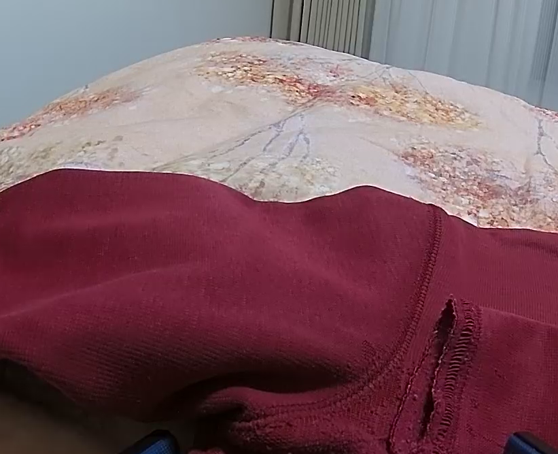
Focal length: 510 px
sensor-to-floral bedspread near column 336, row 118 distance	16.4 inches.
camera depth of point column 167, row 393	5.1 inches.
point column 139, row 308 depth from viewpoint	5.3 inches.
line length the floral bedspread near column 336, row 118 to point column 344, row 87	4.2 inches.
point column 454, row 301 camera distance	6.5 inches.
